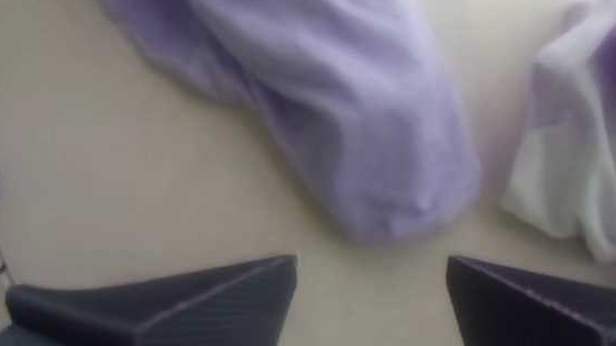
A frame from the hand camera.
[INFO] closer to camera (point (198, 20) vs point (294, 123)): Point (294, 123)
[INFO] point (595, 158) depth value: 16.1 centimetres
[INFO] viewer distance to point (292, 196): 25.0 centimetres
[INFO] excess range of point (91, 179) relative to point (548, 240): 5.2 centimetres
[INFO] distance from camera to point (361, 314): 23.7 centimetres
